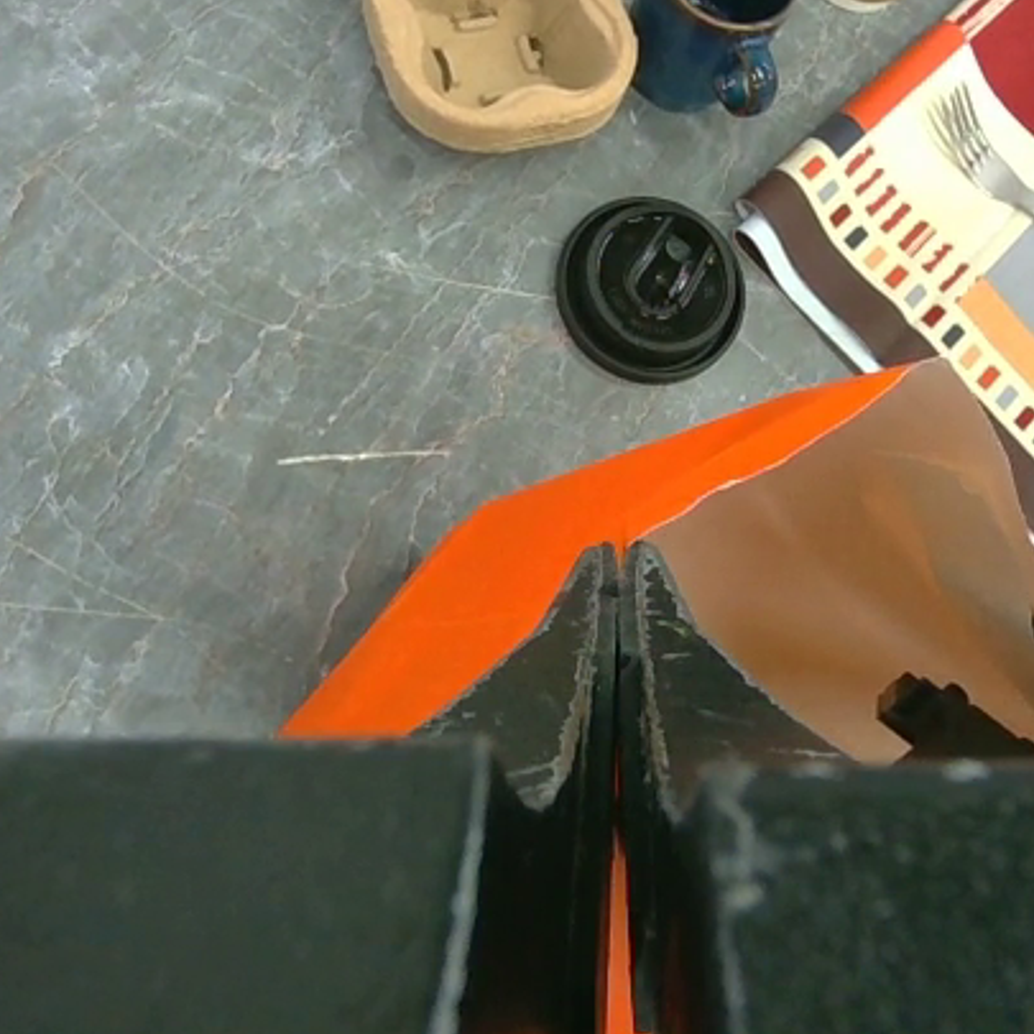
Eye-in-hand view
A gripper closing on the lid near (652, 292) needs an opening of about 3.4 inches.
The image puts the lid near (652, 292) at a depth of 17.8 inches.
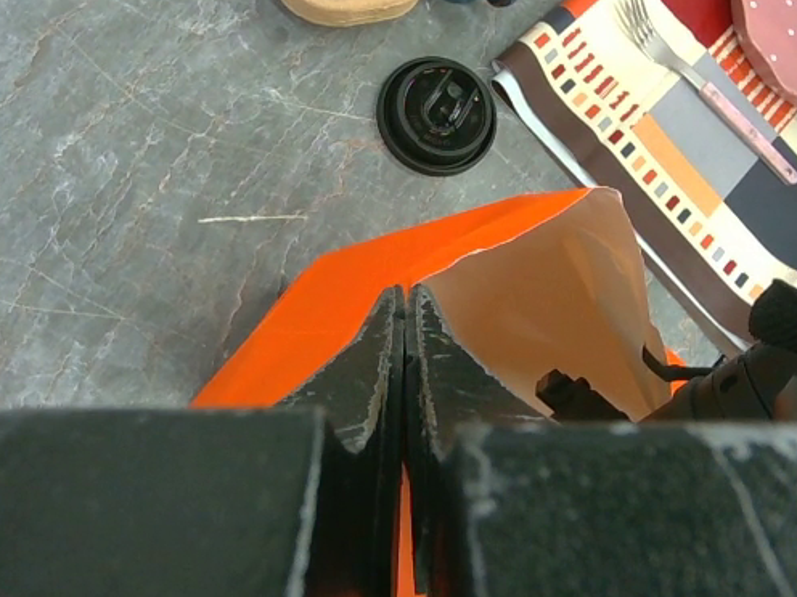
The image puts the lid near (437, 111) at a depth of 17.6 inches.
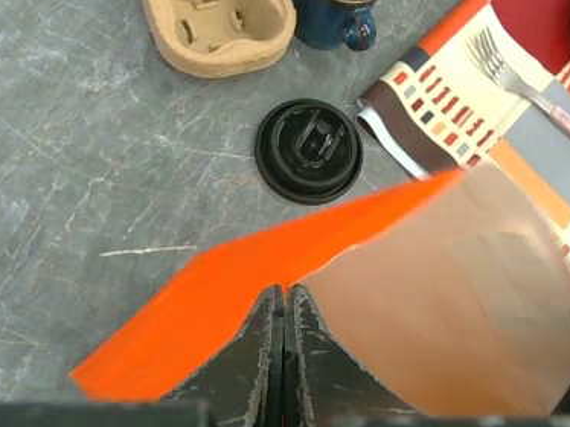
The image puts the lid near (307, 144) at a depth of 18.8 inches.
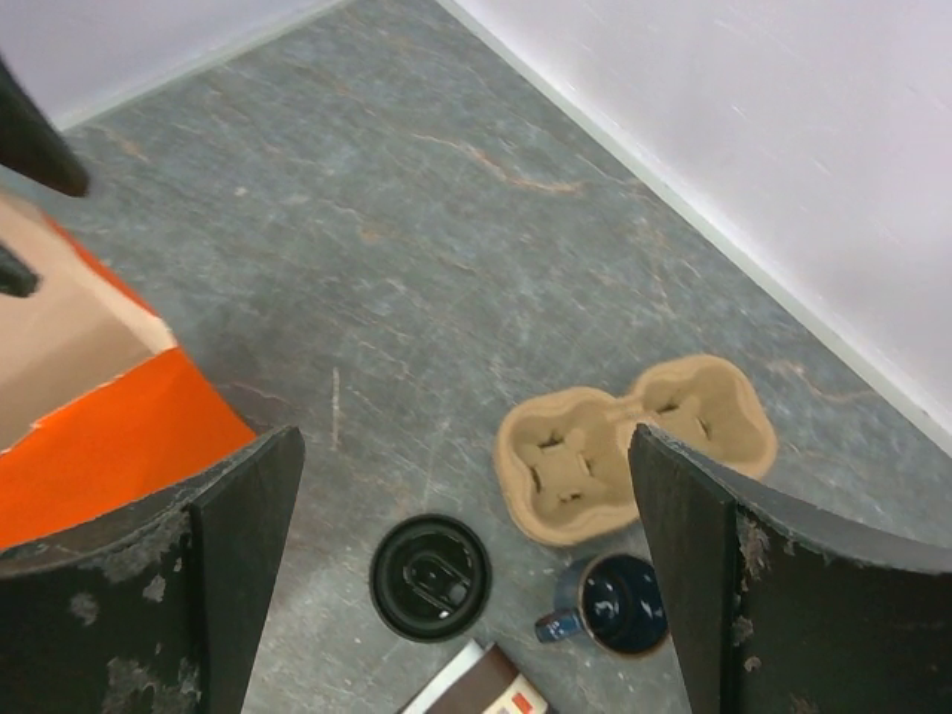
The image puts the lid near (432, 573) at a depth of 16.4 inches.
